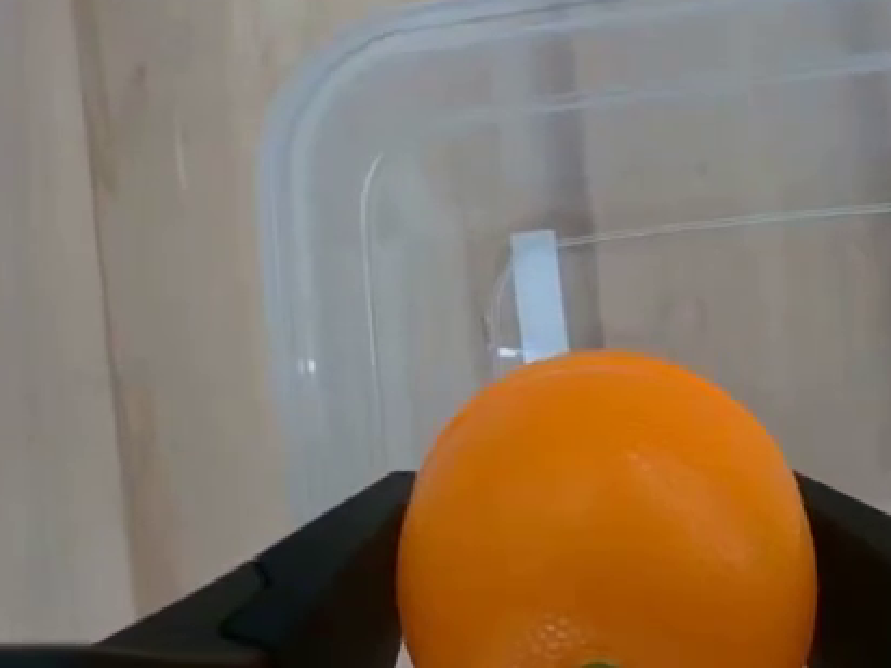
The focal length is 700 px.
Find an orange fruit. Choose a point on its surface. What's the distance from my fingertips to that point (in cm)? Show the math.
Where the fingertips would meet: pixel (607, 500), depth ≈ 10.9 cm
Orange fruit: pixel (606, 560), depth ≈ 7.3 cm
Forward = object depth - fingertip depth = 7.3 - 10.9 = -3.6 cm
Right of the fingertips ≈ -0.3 cm
Down from the fingertips ≈ 0.0 cm
Straight-line distance = sqrt(forward^2 + right^2 + down^2) = sqrt((-3.6)^2 + (-0.3)^2 + 0.0^2) = 3.6 cm
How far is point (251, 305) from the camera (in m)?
0.194
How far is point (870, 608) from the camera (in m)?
0.080
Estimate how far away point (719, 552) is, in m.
0.074
